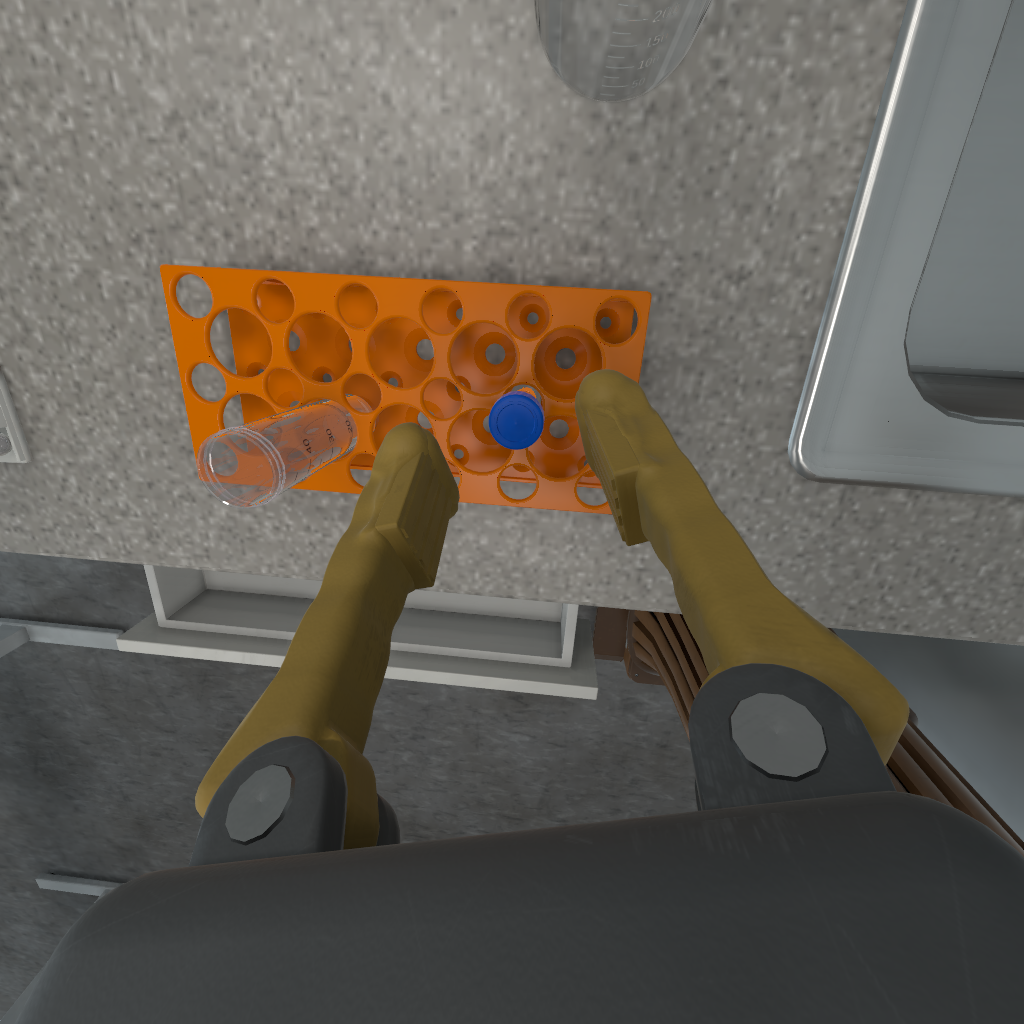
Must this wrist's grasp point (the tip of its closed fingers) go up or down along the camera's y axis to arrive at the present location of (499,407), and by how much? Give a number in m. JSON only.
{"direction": "up", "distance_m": 0.018}

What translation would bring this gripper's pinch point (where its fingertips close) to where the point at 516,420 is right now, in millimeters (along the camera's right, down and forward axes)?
(1, -14, 36)

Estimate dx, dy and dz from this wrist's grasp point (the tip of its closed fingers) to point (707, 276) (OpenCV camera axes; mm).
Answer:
(93, -93, 93)

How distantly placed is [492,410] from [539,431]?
18mm

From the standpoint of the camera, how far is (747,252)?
22.2 cm

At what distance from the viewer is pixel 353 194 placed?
0.744 ft

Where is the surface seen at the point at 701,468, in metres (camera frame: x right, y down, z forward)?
(0.103, -0.024, 0.260)

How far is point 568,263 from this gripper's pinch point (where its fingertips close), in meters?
0.141

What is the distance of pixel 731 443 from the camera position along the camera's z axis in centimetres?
25.4

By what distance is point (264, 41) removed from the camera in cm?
20.9

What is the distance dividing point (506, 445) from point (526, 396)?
19mm

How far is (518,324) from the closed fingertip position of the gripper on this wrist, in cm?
12.7

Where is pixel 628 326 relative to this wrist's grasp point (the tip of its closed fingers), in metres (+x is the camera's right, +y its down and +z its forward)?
(0.057, -0.072, 0.099)

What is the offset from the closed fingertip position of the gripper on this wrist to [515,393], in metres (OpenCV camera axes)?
(0.001, -0.024, 0.036)

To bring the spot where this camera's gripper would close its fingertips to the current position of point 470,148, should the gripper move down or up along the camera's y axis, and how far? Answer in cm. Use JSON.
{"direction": "up", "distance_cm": 14.6}

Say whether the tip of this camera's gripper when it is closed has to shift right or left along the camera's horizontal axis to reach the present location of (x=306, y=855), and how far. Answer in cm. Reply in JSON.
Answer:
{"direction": "left", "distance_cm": 2.1}

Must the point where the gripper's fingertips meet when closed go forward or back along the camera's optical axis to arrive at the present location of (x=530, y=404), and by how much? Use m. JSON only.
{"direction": "forward", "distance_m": 0.034}

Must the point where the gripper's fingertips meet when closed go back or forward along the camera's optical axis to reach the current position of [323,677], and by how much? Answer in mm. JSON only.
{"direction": "back", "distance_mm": 54}

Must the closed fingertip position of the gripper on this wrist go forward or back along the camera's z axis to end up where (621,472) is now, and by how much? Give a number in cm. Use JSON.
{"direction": "back", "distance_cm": 3.9}

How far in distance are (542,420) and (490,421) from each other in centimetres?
1.9
